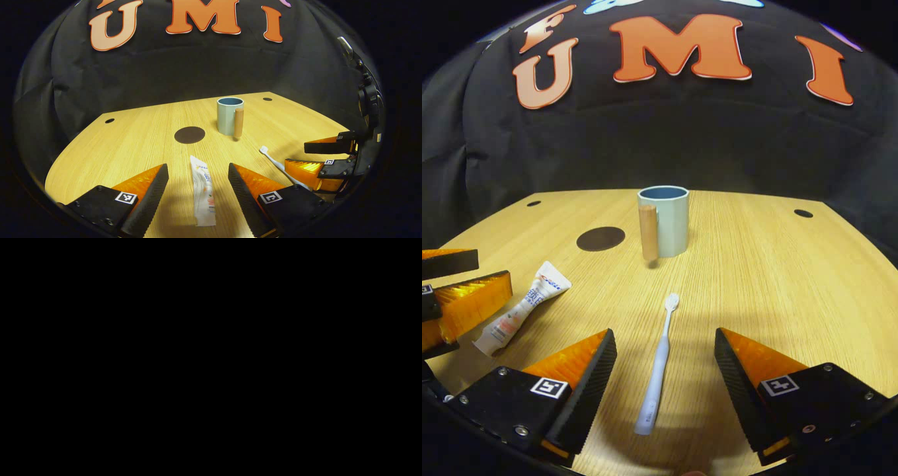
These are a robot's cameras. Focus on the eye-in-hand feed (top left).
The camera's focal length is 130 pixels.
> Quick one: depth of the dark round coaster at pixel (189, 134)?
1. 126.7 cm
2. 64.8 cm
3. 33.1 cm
3. 33.1 cm
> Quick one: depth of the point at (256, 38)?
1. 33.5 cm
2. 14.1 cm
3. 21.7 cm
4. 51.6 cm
4. 51.6 cm
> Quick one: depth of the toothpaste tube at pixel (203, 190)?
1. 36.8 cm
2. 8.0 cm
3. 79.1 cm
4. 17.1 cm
4. 17.1 cm
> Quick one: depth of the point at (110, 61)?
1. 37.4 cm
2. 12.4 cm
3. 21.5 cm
1. 37.4 cm
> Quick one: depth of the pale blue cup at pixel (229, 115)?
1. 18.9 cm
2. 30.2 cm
2. 30.2 cm
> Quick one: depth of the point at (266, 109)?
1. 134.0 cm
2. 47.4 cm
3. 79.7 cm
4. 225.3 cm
2. 47.4 cm
